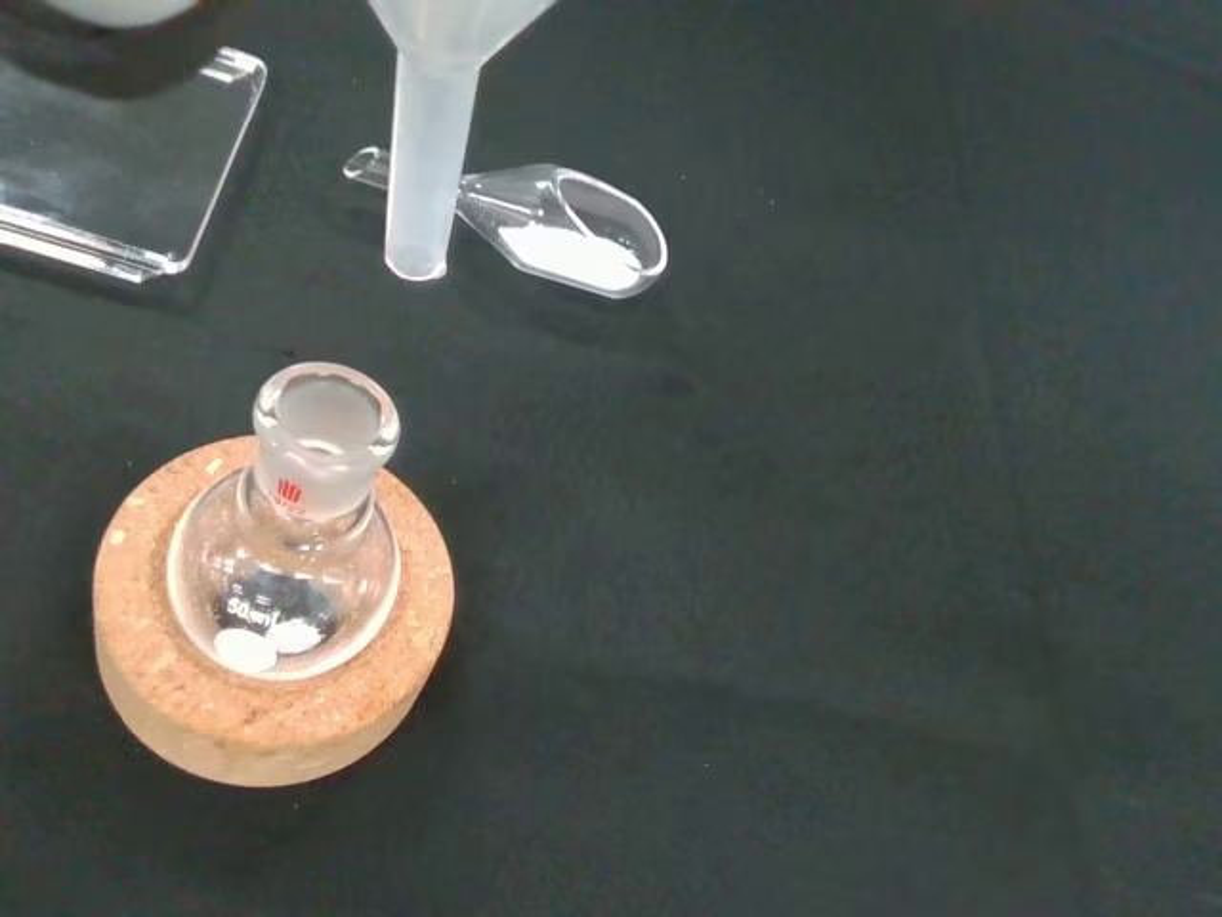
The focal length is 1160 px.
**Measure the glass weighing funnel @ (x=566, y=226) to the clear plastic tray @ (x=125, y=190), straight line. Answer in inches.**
The glass weighing funnel @ (x=566, y=226) and the clear plastic tray @ (x=125, y=190) sit about 5.2 in from each other.

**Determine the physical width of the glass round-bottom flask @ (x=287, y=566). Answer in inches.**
Measured across, the glass round-bottom flask @ (x=287, y=566) comes to 1.7 in.

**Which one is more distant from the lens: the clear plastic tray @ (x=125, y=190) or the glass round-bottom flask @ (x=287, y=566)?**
Of the two, the clear plastic tray @ (x=125, y=190) and the glass round-bottom flask @ (x=287, y=566), the farther is the clear plastic tray.

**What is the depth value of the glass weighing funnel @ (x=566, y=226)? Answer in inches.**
The range from the camera to the glass weighing funnel @ (x=566, y=226) is 14.9 in.

